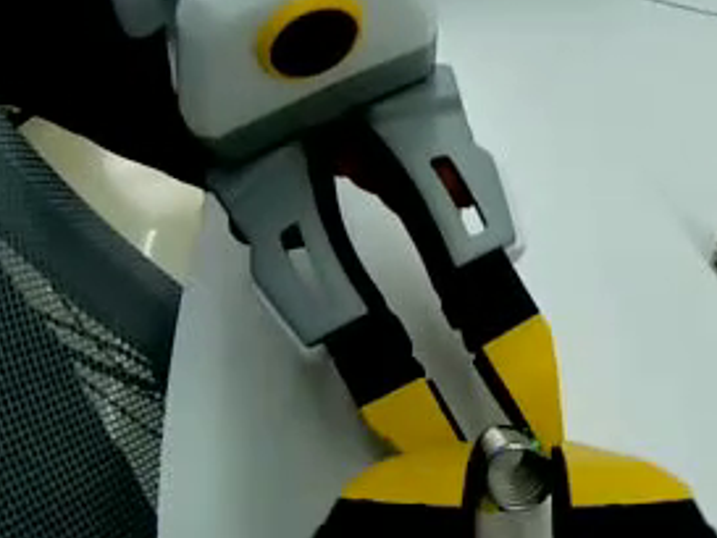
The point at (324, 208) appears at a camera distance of 17.1 centimeters.
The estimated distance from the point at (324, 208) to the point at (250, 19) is 7.0 centimeters.
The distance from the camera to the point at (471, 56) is 40.9 centimeters.
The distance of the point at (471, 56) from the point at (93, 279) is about 32.1 centimeters.
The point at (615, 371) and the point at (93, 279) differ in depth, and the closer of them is the point at (615, 371).
